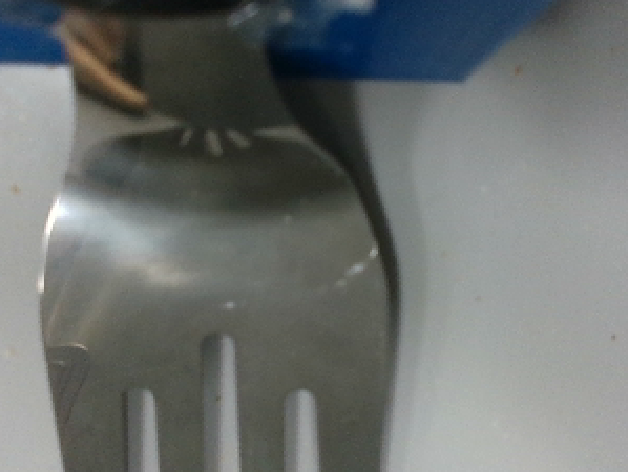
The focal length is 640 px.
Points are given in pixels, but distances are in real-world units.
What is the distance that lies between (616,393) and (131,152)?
0.233 ft

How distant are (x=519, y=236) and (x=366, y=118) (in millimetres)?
25

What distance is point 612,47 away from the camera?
0.072 metres

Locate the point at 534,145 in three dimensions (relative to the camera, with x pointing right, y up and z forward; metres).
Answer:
(0.026, 0.011, 0.077)

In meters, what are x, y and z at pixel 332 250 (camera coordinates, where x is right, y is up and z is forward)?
(0.002, -0.002, 0.077)

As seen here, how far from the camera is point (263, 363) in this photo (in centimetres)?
8.0

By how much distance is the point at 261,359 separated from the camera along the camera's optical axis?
0.262ft

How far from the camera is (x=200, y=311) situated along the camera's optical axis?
7.8 cm

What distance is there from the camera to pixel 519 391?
0.089m

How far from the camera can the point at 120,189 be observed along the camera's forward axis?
0.074 meters

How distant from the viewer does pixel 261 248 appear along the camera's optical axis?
76mm

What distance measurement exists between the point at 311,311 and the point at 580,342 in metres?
0.037

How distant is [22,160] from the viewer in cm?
7.7

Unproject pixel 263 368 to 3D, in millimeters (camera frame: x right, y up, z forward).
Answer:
(-6, -16, 80)

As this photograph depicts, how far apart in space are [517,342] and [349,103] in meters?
0.039

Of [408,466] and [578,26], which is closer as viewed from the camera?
[578,26]

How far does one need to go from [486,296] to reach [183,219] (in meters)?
0.040

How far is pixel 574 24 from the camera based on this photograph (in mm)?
72

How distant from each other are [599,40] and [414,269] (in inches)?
1.34
